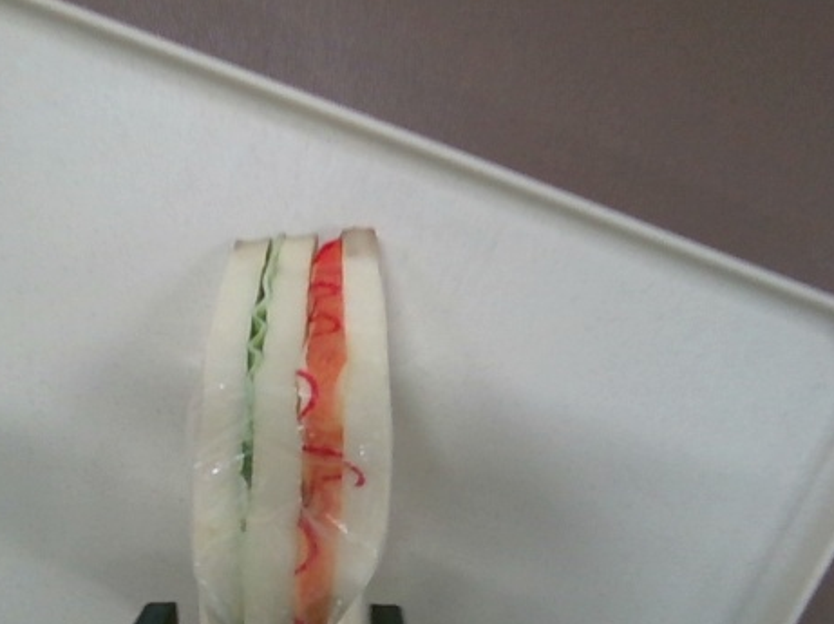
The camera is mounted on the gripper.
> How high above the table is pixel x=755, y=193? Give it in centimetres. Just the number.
0.0
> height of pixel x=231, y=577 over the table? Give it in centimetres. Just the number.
9.2
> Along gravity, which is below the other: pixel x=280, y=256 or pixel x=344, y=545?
pixel x=280, y=256
